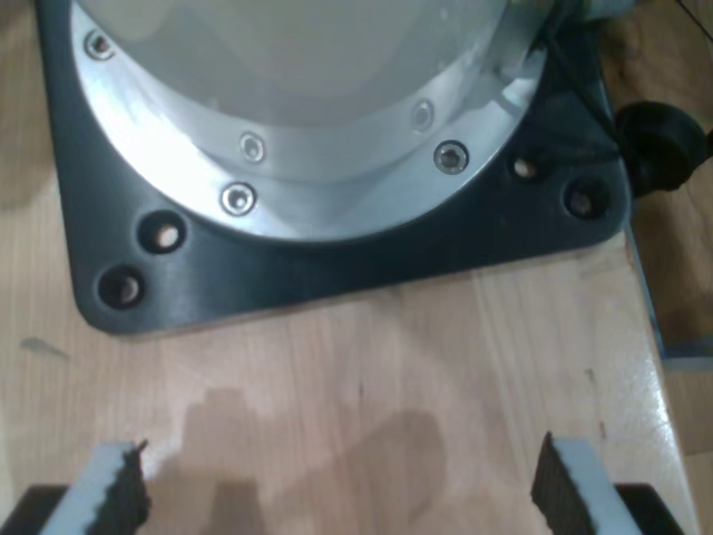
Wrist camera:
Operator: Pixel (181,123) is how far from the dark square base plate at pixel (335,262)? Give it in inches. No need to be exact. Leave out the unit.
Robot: 2
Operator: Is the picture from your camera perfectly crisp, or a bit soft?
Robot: A bit soft and slightly blurry.
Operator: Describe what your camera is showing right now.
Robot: I'm looking down at a light wooden tabletop with a shiny round metal flange bolted onto a black plate with holes near its corners. My two gripper fingers show at the bottom left and bottom right, with nothing held between them. Shadows fall across the wood, and a dark round object and a cable are off to the right.
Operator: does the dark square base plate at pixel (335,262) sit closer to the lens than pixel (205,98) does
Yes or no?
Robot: No.
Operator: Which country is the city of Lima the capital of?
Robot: Peru.
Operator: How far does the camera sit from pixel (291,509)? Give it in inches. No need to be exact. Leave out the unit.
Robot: 7
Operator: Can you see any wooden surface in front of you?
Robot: Yes, there is.
